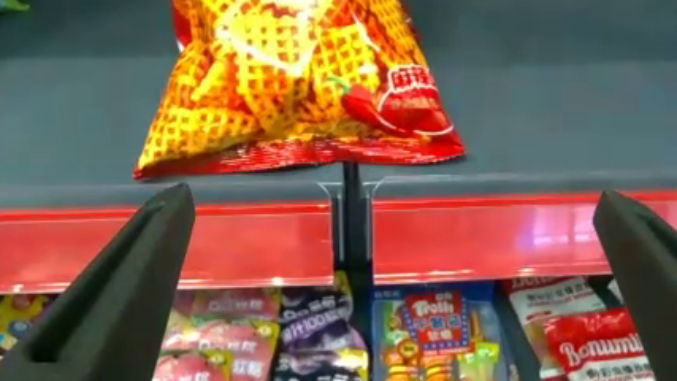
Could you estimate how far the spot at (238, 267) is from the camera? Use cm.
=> It's roughly 24.8 cm from the lens.
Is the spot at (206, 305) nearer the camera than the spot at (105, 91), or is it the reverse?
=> The spot at (105, 91) is nearer the lens.
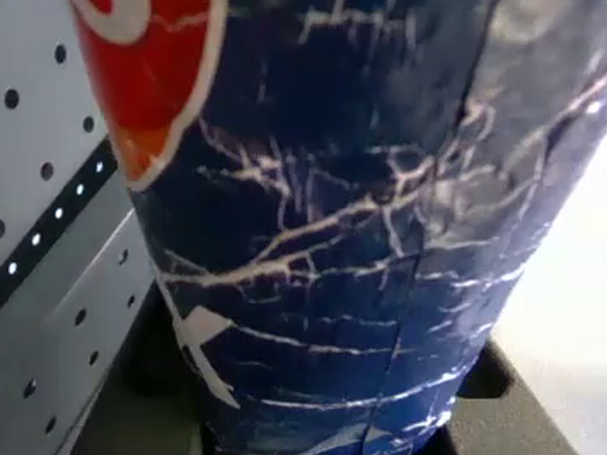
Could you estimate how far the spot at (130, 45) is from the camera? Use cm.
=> It's roughly 4.0 cm from the lens.
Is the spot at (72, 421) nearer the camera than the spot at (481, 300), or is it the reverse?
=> The spot at (481, 300) is nearer the lens.
